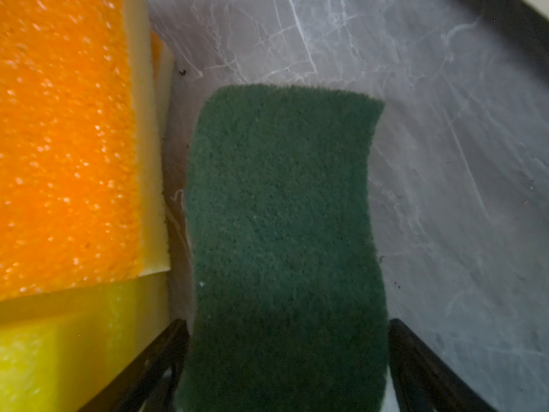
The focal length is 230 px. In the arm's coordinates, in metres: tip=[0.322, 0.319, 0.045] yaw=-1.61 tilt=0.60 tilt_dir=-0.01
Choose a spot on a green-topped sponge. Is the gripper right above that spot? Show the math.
Green-topped sponge: at (289, 336)
Going straight down, the gripper lands at: (287, 331)
Error right in the image ~ 0.001 m
Error up in the image ~ 0.006 m, after correcting for the viewing angle (in raw pixels, the point is below the landing spot)
Image right, in the arm's axes = (cos(yaw), sin(yaw)) = (cos(-1.61), sin(-1.61)) = (-0.039, -0.999)
Image up, in the arm's axes = (-sin(yaw), cos(yaw)) = (0.999, -0.039)
Move = error right * image right + error up * image up = 0.001 * (-0.039, -0.999) + 0.006 * (0.999, -0.039) = (0.006, -0.001) m
Target = tip + move = (0.322, 0.319) + (0.006, -0.001) = (0.328, 0.318) m
Distance to move = sqrt(0.006**2 + (-0.001)**2) = 0.006 m
Lined up (within 0.02 m)? 0.006 < 0.02, so yes
